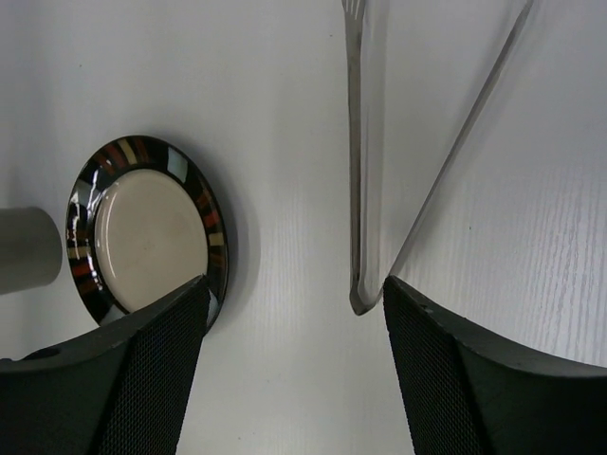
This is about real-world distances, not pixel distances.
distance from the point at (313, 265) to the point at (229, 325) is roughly 11 centimetres
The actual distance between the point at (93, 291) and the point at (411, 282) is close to 34 centimetres.
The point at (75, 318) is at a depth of 47 centimetres.
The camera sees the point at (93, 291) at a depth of 41 centimetres.
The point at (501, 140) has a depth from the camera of 25 centimetres.
